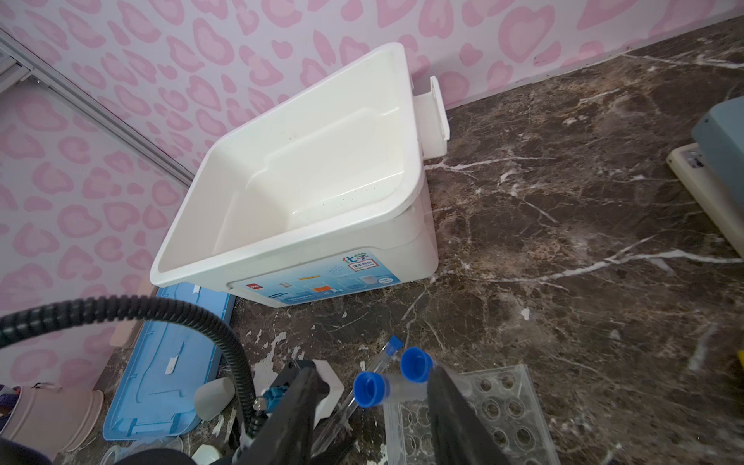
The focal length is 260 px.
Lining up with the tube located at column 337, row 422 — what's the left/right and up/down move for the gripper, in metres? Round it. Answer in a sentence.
The in-plane displacement between the gripper axis and the tube located at column 337, row 422 amounts to 0.03 meters left and 0.23 meters down.
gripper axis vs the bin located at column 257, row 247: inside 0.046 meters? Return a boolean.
False
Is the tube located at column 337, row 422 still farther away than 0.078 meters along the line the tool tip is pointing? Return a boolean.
True
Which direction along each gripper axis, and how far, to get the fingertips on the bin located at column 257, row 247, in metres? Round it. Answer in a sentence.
In the gripper's own frame, the offset from the fingertips to the bin located at column 257, row 247 is 0.10 meters left, 0.03 meters down and 0.14 meters forward.
